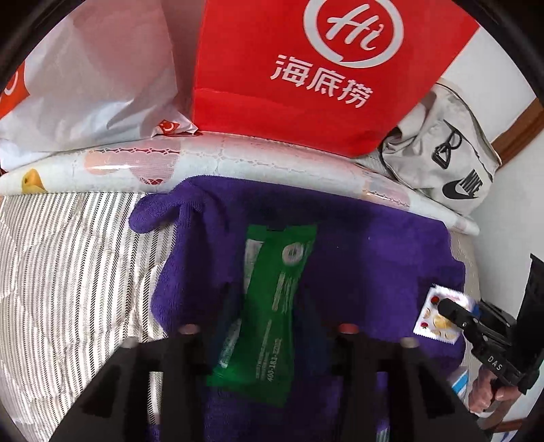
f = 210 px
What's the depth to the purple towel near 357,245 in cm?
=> The purple towel near 357,245 sits 19.3cm from the camera.
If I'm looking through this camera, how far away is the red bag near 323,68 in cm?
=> From where the picture was taken, the red bag near 323,68 is about 13.0cm away.
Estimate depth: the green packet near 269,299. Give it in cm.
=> The green packet near 269,299 appears at a camera distance of 13.9cm.
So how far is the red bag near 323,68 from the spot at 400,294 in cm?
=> A string stretched from the red bag near 323,68 to the spot at 400,294 would measure 23.8cm.
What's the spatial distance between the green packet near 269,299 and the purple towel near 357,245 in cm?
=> Straight-line distance, the green packet near 269,299 to the purple towel near 357,245: 10.8cm.
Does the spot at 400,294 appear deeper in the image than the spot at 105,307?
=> Yes
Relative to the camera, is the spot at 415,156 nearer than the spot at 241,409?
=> No
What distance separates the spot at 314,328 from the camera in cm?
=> In camera coordinates, the spot at 314,328 has a depth of 9.4cm.
